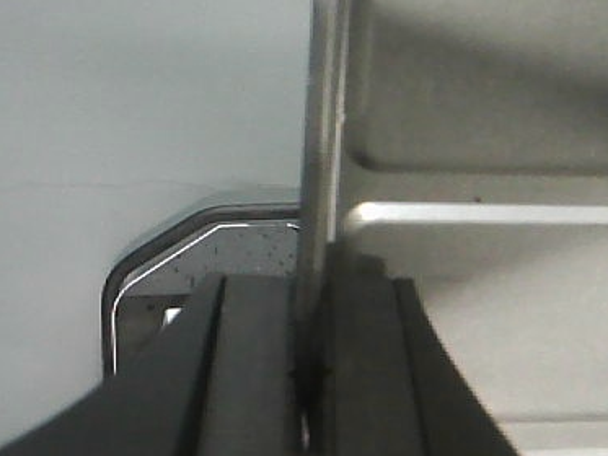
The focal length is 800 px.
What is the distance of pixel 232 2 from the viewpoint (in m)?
0.866

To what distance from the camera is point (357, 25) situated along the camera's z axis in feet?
0.477

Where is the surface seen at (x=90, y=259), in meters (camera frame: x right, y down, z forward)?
(-0.260, 0.038, 0.977)

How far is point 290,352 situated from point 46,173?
2.727ft

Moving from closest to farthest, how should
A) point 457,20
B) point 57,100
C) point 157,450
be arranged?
1. point 157,450
2. point 457,20
3. point 57,100

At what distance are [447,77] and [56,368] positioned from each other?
3.176ft

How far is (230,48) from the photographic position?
896 mm

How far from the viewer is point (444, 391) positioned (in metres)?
0.097

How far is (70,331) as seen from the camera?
1.018 metres

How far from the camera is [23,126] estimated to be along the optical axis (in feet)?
2.833

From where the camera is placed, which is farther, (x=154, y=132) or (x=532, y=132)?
(x=154, y=132)

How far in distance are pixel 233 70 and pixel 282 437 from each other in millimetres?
870

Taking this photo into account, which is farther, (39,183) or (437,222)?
(39,183)

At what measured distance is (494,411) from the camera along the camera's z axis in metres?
0.192

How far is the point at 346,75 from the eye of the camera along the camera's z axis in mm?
141

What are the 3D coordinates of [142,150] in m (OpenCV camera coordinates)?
(-0.183, -0.088, 0.898)

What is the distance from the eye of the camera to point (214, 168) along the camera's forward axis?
37.41 inches

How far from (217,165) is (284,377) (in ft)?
2.803

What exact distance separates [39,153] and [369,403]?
33.13 inches

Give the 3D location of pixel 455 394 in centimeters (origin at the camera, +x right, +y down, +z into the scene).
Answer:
(1.8, 2.0, 9.7)

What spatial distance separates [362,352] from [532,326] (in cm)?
8.7

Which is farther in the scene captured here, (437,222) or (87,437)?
(437,222)

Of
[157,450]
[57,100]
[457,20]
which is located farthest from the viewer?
[57,100]
